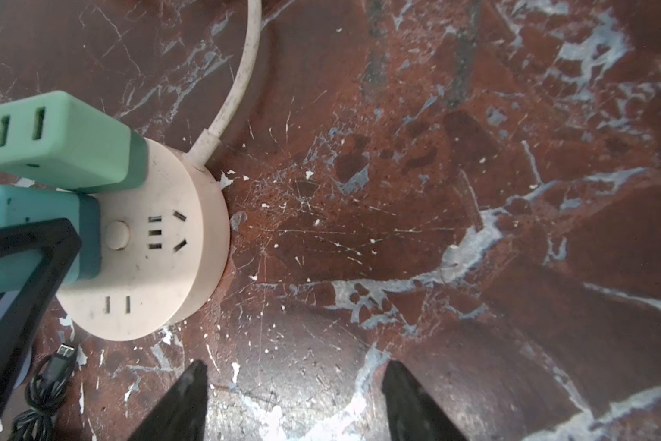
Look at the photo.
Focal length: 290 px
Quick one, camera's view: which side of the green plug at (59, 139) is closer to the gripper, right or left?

right

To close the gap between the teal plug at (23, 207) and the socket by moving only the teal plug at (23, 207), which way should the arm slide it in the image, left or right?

right

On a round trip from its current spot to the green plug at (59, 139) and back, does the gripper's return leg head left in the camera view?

no

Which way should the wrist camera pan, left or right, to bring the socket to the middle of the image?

left

